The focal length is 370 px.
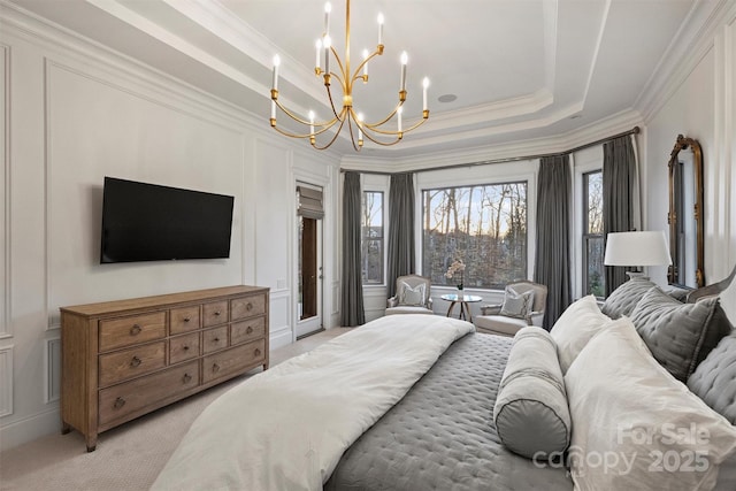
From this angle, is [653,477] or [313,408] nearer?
[653,477]

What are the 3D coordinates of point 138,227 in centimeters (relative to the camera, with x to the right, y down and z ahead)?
(-190, -15, 304)

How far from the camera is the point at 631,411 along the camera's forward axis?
3.28 feet

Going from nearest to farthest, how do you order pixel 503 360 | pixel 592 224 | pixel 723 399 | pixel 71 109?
pixel 723 399 < pixel 503 360 < pixel 71 109 < pixel 592 224

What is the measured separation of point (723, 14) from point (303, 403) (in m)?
3.20

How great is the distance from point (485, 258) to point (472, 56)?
311cm

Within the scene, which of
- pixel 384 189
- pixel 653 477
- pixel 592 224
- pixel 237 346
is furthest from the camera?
pixel 384 189

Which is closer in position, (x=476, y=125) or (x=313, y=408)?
(x=313, y=408)

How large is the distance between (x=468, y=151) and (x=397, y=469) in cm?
522

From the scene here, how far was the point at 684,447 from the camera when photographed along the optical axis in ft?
2.79

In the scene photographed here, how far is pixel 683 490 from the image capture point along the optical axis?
838 mm

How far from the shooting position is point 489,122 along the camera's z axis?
4.82 m

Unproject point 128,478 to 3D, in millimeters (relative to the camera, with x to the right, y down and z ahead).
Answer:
(-1388, 1351, 2121)

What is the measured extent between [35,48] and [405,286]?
4.58 meters

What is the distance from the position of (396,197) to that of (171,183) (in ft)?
11.7

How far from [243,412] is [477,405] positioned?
3.16 ft

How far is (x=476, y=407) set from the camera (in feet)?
5.06

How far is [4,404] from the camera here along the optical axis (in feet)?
7.89

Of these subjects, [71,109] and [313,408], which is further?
[71,109]

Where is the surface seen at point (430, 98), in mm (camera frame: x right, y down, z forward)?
(769, -1806, 4496)

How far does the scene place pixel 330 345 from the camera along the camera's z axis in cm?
224

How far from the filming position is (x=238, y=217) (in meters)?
4.14

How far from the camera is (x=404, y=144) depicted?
563cm
